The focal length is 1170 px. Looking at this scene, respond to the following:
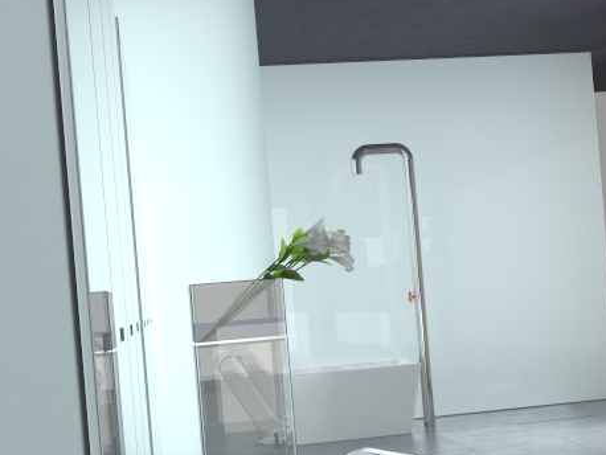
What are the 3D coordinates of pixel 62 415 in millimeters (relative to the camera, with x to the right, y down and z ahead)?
(-339, 268, 1685)

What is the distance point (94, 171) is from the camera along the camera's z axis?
2.11 m

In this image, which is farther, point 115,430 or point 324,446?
point 324,446

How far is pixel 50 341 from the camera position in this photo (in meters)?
1.69

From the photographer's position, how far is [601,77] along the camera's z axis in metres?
14.4

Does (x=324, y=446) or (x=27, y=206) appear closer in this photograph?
(x=27, y=206)

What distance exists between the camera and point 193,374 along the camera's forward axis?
26.6 ft

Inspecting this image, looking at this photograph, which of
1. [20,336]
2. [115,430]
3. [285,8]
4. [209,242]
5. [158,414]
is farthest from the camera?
[285,8]

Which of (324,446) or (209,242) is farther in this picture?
(324,446)

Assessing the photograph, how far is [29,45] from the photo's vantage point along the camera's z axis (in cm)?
172

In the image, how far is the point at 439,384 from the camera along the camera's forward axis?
40.0 feet

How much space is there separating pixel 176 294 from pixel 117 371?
585cm

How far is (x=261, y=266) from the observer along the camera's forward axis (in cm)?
822

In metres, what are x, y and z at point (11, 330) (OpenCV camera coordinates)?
(-0.41, 0.15, 1.69)

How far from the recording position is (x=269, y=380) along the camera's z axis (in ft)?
24.2

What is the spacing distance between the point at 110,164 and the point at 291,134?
938cm

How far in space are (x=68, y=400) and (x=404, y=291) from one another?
1063 cm

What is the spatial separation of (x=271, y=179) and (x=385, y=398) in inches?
105

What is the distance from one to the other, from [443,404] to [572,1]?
4355 mm

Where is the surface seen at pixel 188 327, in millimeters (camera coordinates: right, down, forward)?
(-783, 690, 8136)

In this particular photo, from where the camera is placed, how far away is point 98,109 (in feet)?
8.14

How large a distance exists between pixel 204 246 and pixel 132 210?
324 centimetres

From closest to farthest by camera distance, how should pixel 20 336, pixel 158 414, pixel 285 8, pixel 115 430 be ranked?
pixel 20 336, pixel 115 430, pixel 158 414, pixel 285 8
